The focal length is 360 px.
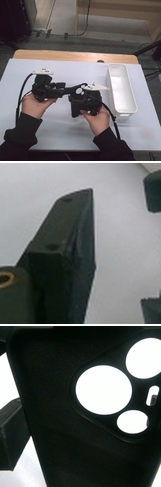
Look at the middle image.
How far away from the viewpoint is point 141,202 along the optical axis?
351 millimetres

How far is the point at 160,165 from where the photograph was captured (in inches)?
13.85

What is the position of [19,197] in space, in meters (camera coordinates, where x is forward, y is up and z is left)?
(0.319, 0.041, 0.052)

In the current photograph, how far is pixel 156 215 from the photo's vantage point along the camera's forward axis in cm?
34.6

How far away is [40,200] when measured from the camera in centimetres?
32.2

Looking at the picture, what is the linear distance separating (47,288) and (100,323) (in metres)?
0.204

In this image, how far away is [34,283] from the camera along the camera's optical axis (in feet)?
0.267

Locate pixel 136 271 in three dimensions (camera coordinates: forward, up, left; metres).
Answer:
(0.308, -0.024, -0.049)

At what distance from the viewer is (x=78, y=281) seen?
0.296ft

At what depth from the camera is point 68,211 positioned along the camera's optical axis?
3.73 inches

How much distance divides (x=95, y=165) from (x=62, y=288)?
29.3 centimetres

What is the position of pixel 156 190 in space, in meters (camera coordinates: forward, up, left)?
(0.192, 0.029, -0.042)

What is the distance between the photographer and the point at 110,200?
0.342 m

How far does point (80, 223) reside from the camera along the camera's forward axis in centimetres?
9.2
